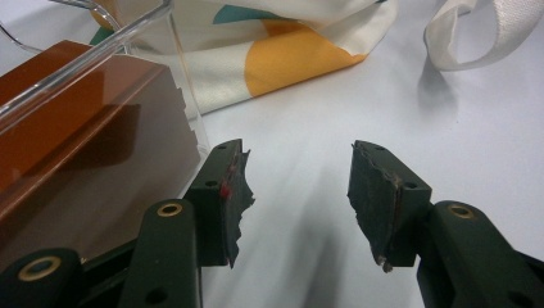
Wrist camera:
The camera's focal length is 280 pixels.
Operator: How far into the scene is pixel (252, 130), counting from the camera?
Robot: 15.7 cm
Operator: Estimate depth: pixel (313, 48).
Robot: 16.7 cm
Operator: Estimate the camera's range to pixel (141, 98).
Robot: 8.7 cm
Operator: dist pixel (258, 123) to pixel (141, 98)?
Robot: 8.0 cm
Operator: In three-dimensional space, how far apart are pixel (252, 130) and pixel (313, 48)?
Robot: 6.3 cm
